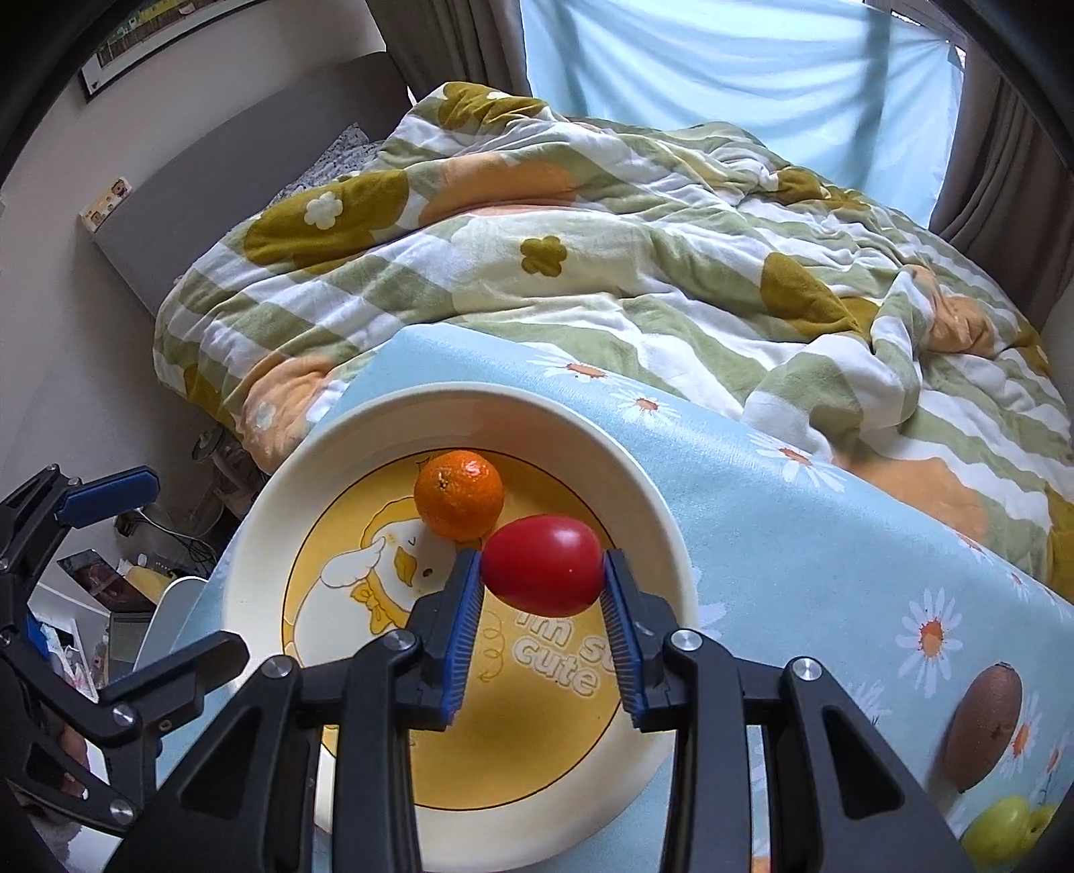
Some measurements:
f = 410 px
Looking at this image, is the tangerine too wide for a gripper whose fingers open to 6 centimeters?
1. No 2. Yes
1.

For moving the plate seen at [376, 430] to the red tomato seen at [542, 565], state the direction in the image: up or down.
1. up 2. down
2.

Should the daisy-printed cloth seen at [806, 524] be moved right or left so that it lands in the horizontal middle of the photo?
1. right 2. left
2.

